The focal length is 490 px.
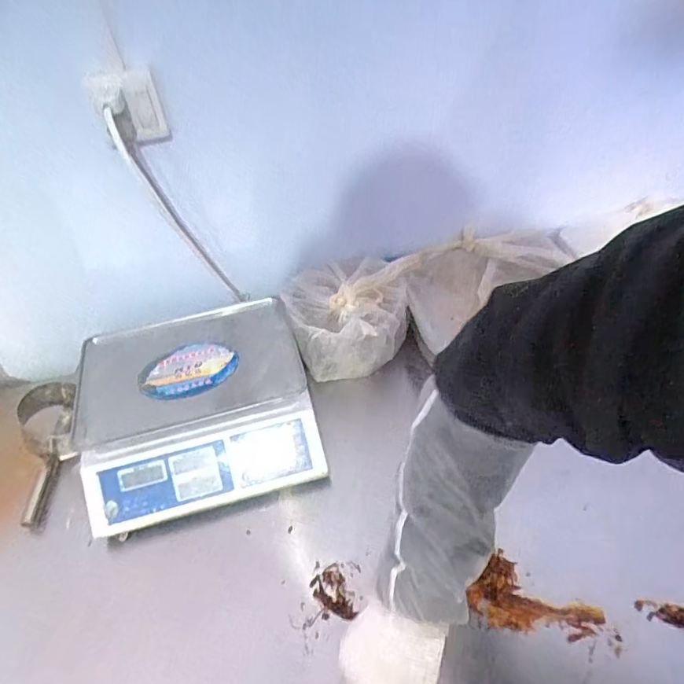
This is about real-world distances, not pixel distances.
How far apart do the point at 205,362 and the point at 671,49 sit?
0.78m

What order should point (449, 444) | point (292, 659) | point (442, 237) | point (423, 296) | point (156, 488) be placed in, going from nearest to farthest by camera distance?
point (449, 444), point (292, 659), point (156, 488), point (423, 296), point (442, 237)

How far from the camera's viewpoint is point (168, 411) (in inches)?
27.86

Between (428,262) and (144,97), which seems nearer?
(144,97)

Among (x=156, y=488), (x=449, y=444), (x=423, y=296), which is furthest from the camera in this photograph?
(x=423, y=296)

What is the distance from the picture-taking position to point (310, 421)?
0.71m

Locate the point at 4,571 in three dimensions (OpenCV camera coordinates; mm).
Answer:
(-476, 324, 685)

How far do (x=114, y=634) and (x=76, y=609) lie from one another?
0.234 ft

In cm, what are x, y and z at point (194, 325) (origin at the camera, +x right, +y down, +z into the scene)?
(-25.2, -2.8, 83.2)

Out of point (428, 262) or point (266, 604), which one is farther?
point (428, 262)

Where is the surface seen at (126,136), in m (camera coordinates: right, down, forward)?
(-0.290, -0.277, 0.654)

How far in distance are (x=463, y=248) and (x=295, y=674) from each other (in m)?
0.75

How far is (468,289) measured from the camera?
3.281ft

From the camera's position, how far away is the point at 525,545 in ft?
2.11

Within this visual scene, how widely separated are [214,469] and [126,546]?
157 millimetres

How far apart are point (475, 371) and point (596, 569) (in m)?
0.41

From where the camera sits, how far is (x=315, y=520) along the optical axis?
0.70 meters

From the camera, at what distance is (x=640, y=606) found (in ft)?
1.94

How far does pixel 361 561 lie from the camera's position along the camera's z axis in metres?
0.65

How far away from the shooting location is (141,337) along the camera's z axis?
32.33 inches

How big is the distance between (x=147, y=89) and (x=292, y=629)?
700 mm

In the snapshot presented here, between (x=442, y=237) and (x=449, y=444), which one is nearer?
(x=449, y=444)

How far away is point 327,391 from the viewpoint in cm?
86.6
